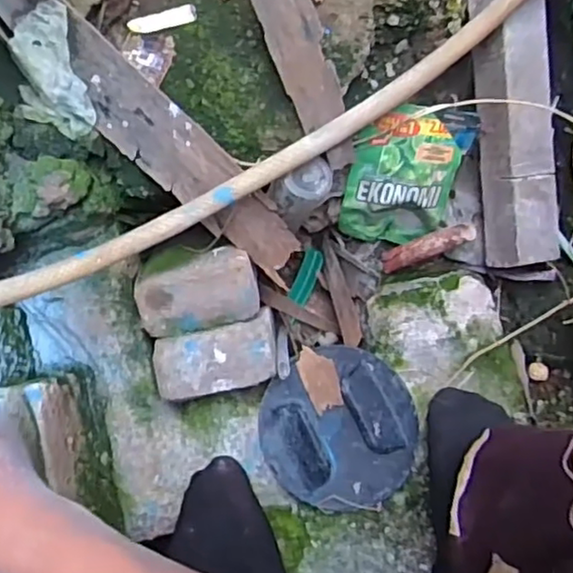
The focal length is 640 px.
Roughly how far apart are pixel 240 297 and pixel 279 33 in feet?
0.750

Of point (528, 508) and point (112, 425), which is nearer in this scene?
point (528, 508)

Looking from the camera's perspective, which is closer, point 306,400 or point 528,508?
point 528,508

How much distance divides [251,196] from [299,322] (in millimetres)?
186

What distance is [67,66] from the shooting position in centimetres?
52.1

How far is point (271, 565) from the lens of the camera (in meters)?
0.532

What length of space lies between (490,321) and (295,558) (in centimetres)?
26.7

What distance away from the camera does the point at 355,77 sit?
1.749ft

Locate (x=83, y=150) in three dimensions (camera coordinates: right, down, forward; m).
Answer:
(-0.178, -0.120, 0.544)

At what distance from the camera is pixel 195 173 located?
55.6cm

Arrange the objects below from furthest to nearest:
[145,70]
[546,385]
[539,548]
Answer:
[546,385] → [145,70] → [539,548]

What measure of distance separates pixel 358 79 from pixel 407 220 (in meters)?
0.156

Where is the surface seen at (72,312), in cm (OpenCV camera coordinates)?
(-20.3, 2.4, 59.9)

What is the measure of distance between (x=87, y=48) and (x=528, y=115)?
1.275 ft

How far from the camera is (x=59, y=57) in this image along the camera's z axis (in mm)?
519

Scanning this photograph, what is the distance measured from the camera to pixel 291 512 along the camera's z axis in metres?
0.596

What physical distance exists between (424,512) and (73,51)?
49.8 centimetres

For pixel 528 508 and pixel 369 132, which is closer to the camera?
pixel 528 508

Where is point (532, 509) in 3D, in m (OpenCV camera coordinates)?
(0.145, 0.131, 0.403)

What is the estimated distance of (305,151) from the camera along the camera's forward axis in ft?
1.747

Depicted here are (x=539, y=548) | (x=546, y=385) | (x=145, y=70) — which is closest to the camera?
(x=539, y=548)

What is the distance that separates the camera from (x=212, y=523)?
0.561 metres

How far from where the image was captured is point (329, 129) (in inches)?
21.05
